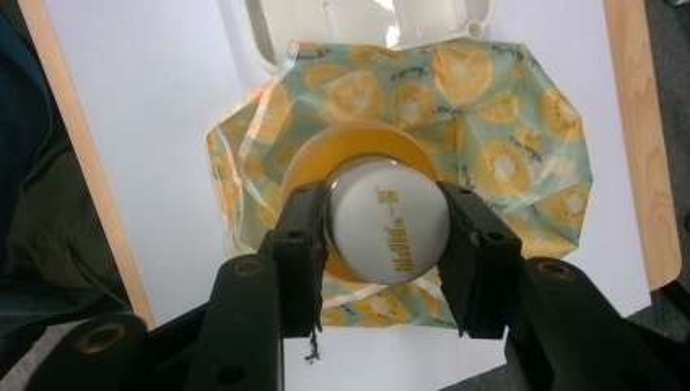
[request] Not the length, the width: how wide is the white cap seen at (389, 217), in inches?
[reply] 1.2 in.
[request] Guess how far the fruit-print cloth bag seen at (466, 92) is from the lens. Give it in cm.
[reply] 27.3 cm.
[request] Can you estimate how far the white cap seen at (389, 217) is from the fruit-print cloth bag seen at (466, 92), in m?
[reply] 0.219 m.
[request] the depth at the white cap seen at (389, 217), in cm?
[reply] 8.9 cm.
